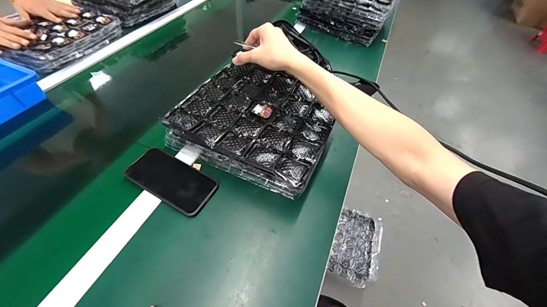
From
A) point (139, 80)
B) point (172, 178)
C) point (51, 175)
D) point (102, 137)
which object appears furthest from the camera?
point (139, 80)

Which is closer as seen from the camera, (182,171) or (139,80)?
(182,171)

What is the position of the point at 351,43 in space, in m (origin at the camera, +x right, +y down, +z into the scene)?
(0.276, -0.388, 0.815)

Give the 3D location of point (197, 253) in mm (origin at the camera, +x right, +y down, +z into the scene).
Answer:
(-116, 152, 353)

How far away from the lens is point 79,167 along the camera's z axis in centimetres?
105.8

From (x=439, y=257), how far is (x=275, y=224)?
3.414 feet

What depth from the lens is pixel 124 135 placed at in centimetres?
122.2

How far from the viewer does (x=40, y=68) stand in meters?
0.58

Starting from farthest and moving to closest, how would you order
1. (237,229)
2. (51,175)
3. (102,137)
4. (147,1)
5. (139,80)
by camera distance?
1. (139,80)
2. (102,137)
3. (51,175)
4. (147,1)
5. (237,229)

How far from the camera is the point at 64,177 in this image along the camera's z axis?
101.6 centimetres

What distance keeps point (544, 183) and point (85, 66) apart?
2.62 metres

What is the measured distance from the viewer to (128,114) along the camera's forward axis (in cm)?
124.2

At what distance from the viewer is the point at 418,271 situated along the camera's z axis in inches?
41.37

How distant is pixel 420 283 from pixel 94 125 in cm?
167.3

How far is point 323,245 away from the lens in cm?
38.4

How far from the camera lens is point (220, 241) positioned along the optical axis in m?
0.37

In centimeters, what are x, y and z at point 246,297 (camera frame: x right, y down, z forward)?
(-3.8, 20.6, 33.0)

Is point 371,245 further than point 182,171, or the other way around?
point 371,245

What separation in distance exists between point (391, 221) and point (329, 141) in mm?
884

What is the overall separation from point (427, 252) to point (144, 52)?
146.2 centimetres

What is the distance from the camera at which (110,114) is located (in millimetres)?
1176

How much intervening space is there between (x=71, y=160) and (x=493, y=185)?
1379mm

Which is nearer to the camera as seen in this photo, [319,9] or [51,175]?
[319,9]
